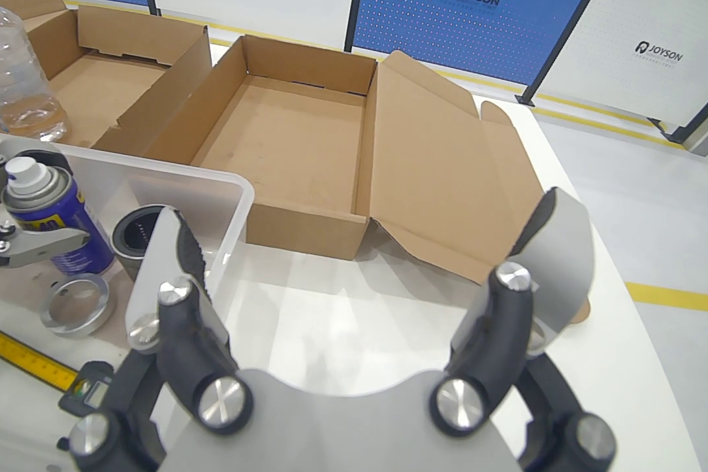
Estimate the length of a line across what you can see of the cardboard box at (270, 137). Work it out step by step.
True size: about 52.8 cm
Endpoints: (125, 113), (539, 184)
Apparent size = sqrt((539 - 125)^2 + (184 - 113)^2) = 420 px
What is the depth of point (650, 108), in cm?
235.8
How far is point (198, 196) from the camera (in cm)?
24.8
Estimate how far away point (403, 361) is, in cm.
26.1
